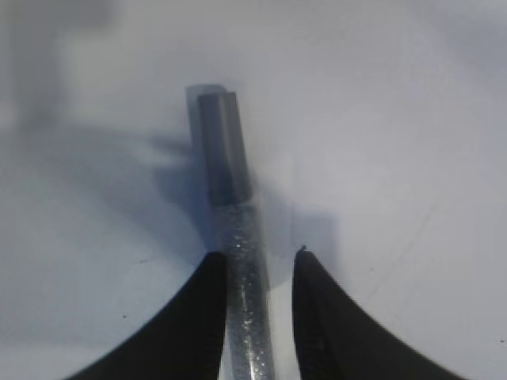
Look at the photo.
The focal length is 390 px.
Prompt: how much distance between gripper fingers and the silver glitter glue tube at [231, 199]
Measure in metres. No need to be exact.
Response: 0.03

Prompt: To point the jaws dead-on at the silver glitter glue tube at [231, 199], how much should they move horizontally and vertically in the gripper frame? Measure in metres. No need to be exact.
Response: left: 0.01, up: 0.02

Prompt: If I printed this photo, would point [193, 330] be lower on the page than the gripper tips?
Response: yes

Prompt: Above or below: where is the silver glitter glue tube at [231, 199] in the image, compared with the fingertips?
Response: above

